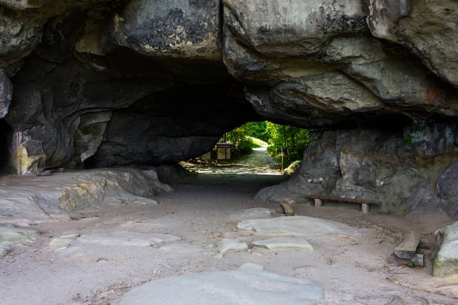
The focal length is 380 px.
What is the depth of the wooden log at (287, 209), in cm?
766.8
